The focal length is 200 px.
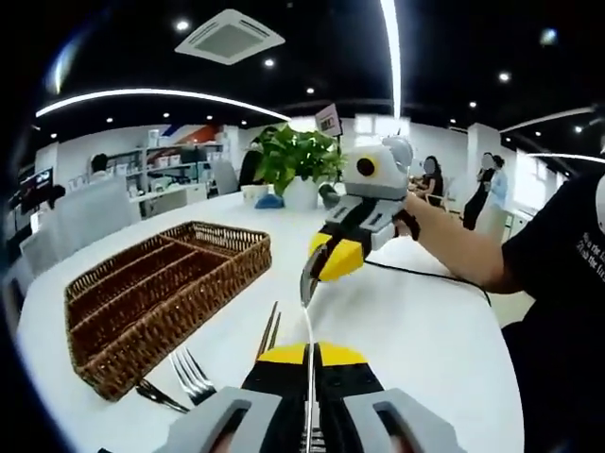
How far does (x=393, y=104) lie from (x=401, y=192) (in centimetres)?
453.8

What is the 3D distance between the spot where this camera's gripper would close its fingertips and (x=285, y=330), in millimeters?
93

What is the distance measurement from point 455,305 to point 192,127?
18.170 ft

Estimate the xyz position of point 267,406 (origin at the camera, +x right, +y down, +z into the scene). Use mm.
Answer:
(-14, 50, 45)

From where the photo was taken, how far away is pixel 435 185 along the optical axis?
7.647 ft

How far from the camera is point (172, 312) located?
156 millimetres

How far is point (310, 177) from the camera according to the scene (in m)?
0.664

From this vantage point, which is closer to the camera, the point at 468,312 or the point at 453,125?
the point at 468,312

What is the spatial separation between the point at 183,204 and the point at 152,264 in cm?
267.7

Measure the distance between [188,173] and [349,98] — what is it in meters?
3.708

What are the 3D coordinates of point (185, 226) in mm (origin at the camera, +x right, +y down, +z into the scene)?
(-295, -40, 392)

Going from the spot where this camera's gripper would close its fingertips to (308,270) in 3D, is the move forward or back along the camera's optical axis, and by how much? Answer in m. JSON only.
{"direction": "forward", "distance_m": 0.050}

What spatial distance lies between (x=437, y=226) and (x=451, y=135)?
5.051 metres

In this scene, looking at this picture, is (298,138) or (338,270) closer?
(338,270)

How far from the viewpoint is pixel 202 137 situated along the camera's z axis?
3966 millimetres

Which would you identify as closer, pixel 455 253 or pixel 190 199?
pixel 455 253

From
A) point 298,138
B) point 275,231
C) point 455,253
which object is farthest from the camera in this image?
point 298,138

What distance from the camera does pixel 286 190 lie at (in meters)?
0.710

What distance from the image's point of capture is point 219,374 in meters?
0.139

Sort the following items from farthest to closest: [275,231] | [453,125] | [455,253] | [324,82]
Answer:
[453,125] → [324,82] → [275,231] → [455,253]

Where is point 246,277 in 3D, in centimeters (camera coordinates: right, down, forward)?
(-9.5, 4.8, 26.9)

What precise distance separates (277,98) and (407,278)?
4.712 meters

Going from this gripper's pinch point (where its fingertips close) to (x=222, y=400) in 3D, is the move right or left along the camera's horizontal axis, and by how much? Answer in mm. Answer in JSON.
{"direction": "left", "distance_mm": 27}

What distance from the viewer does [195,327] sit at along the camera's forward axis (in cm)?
18.5

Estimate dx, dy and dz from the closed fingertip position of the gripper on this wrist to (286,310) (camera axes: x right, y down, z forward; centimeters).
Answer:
(-3.0, 3.0, 10.9)

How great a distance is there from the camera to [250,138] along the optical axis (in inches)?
193.45

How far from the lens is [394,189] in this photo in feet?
0.679
